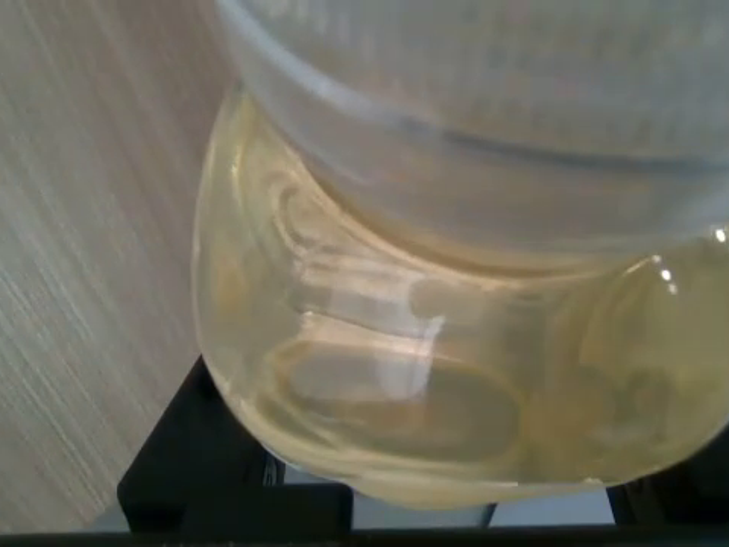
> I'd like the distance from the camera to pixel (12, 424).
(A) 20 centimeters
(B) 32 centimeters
(B)
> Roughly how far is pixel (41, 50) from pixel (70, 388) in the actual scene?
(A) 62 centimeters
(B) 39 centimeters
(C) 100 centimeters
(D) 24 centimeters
(D)
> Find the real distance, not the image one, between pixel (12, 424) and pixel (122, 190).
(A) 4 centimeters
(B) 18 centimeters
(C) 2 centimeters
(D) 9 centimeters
(B)
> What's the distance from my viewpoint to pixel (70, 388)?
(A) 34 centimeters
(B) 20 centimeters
(A)
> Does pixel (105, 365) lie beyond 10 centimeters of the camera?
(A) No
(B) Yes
(B)
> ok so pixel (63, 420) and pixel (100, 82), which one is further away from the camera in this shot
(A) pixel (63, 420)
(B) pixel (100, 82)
(B)
